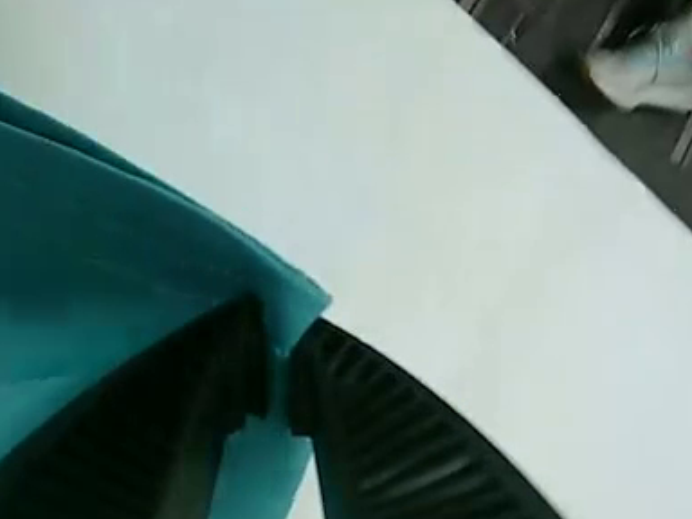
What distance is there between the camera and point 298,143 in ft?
1.189

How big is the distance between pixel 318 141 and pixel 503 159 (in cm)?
10.0

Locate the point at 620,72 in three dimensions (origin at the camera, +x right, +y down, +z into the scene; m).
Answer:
(0.440, -0.299, 1.305)

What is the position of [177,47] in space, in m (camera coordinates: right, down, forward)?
(-0.073, -0.092, 0.346)

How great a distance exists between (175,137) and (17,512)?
10.49 inches

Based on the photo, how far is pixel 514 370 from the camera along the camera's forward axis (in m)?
0.390

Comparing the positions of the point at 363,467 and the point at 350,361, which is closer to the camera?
the point at 363,467

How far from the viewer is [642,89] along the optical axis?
4.322 ft

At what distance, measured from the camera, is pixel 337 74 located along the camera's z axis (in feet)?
1.234

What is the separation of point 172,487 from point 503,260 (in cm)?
31.9

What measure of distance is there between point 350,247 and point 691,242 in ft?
0.663

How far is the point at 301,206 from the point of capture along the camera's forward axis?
1.176 feet

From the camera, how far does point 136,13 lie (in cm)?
34.0

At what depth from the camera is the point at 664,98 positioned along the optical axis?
52.98 inches

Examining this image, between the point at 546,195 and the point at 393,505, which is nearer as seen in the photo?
the point at 393,505

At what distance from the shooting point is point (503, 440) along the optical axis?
380 mm

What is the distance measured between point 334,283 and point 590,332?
13.9 cm

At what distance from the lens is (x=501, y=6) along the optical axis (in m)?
1.412

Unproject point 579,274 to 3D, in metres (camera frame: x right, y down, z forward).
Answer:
(0.117, 0.007, 0.415)

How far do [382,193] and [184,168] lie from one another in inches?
3.68

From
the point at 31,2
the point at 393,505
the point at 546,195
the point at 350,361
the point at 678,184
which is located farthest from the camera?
the point at 678,184

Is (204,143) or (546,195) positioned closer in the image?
(204,143)

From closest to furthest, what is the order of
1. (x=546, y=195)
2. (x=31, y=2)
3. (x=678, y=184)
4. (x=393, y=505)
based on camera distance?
(x=393, y=505) → (x=31, y=2) → (x=546, y=195) → (x=678, y=184)
